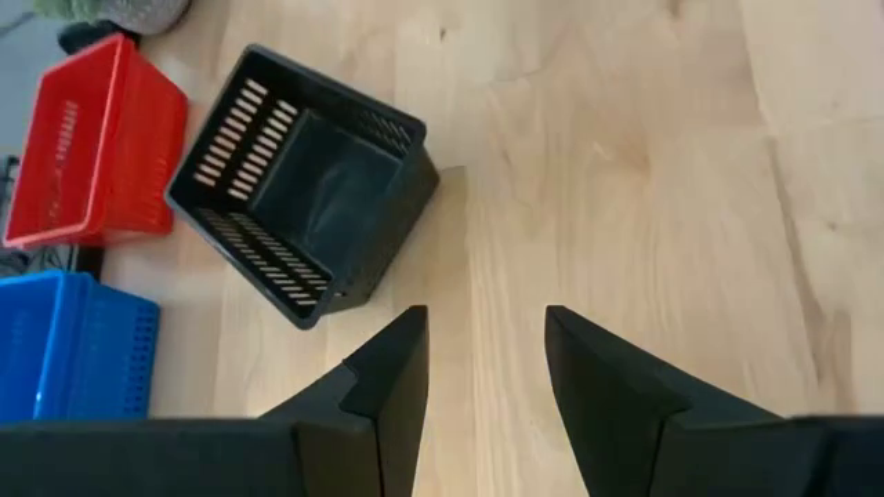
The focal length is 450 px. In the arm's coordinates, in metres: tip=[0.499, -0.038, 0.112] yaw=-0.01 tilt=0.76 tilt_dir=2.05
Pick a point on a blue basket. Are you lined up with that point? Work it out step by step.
Blue basket: at (78, 329)
Going straight down, the gripper lands at: (566, 360)
Gap right in the image ≈ -0.293 m
Gap up in the image ≈ 0.023 m
Image right, in the arm's axes = (cos(yaw), sin(yaw)) = (cos(-0.01), sin(-0.01)) = (1.000, -0.010)
Image up, in the arm's axes = (-sin(yaw), cos(yaw)) = (0.010, 1.000)
Move = gap right × image right + gap up × image up = -0.293 × (1.000, -0.010) + 0.023 × (0.010, 1.000) = (-0.293, 0.026) m
Target = tip + move = (0.499, -0.038) + (-0.293, 0.026) = (0.206, -0.012) m
Distance to move = √((-0.293)² + 0.026²) = 0.294 m
Lined up (within 0.02 m)? 0.294 ≥ 0.02, so no
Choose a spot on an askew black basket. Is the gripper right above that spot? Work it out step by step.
Askew black basket: at (305, 181)
Going straight down, the gripper lands at: (566, 360)
Gap right in the image ≈ -0.161 m
Gap up in the image ≈ 0.121 m
Image right, in the arm's axes = (cos(yaw), sin(yaw)) = (cos(-0.01), sin(-0.01)) = (1.000, -0.010)
Image up, in the arm's axes = (-sin(yaw), cos(yaw)) = (0.010, 1.000)
Move = gap right × image right + gap up × image up = -0.161 × (1.000, -0.010) + 0.121 × (0.010, 1.000) = (-0.160, 0.123) m
Target = tip + move = (0.499, -0.038) + (-0.160, 0.123) = (0.339, 0.085) m
Distance to move = √((-0.160)² + 0.123²) = 0.202 m
Lined up (within 0.02 m)? 0.202 ≥ 0.02, so no
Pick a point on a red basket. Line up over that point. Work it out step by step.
Red basket: at (105, 137)
Going straight down, the gripper lands at: (566, 360)
Gap right in the image ≈ -0.290 m
Gap up in the image ≈ 0.154 m
Image right, in the arm's axes = (cos(yaw), sin(yaw)) = (cos(-0.01), sin(-0.01)) = (1.000, -0.010)
Image up, in the arm's axes = (-sin(yaw), cos(yaw)) = (0.010, 1.000)
Move = gap right × image right + gap up × image up = -0.290 × (1.000, -0.010) + 0.154 × (0.010, 1.000) = (-0.288, 0.157) m
Target = tip + move = (0.499, -0.038) + (-0.288, 0.157) = (0.211, 0.119) m
Distance to move = √((-0.288)² + 0.157²) = 0.328 m
Already lined up (within 0.02 m)? 0.328 ≥ 0.02, so no
